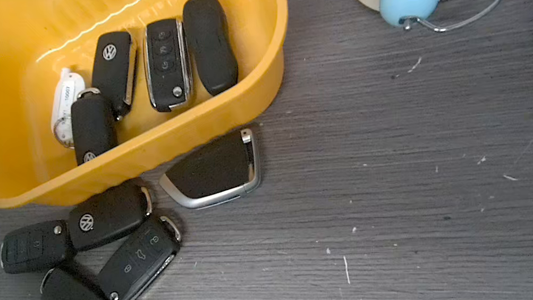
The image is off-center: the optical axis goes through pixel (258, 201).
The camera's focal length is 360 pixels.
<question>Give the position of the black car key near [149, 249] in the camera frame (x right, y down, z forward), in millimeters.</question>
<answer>-72, 31, 256</answer>
